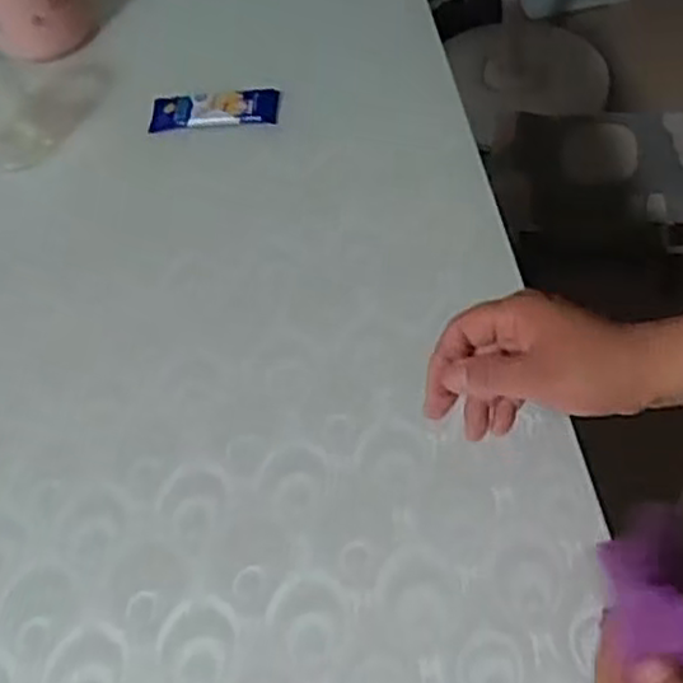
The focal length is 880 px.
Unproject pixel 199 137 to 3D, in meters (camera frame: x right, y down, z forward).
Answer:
(-0.129, -0.190, 0.812)

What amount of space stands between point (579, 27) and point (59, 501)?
1618 mm

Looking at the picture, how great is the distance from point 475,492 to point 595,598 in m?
0.102

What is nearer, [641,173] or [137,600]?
[137,600]

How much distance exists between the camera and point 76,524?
0.640 m

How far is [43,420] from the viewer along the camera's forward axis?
69.3 cm

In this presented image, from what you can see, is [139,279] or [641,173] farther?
[641,173]

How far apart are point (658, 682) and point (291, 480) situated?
0.281 m

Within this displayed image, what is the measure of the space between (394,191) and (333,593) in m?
0.311

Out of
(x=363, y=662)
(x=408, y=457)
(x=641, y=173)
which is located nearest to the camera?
(x=363, y=662)

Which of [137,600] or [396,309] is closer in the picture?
[137,600]

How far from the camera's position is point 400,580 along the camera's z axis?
1.903 feet

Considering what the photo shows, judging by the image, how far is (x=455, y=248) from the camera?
69.7 cm

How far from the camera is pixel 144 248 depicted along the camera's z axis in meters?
0.762

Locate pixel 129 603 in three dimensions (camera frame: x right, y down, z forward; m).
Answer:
(-0.131, 0.163, 0.600)

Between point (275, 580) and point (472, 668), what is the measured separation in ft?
0.445

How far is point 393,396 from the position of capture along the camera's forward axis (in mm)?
646

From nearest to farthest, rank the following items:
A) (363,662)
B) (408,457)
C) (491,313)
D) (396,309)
(491,313)
(363,662)
(408,457)
(396,309)

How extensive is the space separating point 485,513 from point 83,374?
0.329 meters

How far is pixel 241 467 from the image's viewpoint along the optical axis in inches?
25.12

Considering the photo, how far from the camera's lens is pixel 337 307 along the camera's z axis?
70.2 cm

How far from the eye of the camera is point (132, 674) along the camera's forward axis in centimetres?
57.6

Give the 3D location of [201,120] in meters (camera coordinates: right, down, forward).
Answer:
(-0.128, -0.210, 0.822)
